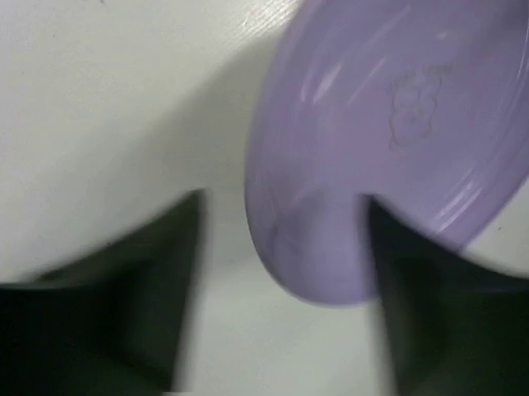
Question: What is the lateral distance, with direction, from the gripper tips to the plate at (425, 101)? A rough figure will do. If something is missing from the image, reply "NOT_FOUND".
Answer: 6 cm to the right.

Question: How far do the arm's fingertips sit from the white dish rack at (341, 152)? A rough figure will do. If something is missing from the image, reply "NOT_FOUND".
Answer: NOT_FOUND

